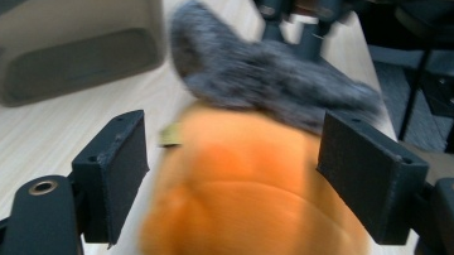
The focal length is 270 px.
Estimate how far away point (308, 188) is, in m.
0.100
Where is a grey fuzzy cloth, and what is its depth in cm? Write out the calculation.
Pixel: (241, 75)
Endpoints: (255, 108), (285, 44)
Size in pixels = √((285 - 255)² + (108 - 44)²) = 71 px
True size ≈ 3.8 cm
Depth = focal length · true size / size in pixels = 270 · 3.8 / 71 = 14.5 cm
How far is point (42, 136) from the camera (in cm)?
26.6
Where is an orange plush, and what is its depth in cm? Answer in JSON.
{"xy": [245, 205], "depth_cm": 10.8}
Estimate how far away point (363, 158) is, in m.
0.076
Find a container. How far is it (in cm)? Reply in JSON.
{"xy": [52, 22], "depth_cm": 25.3}
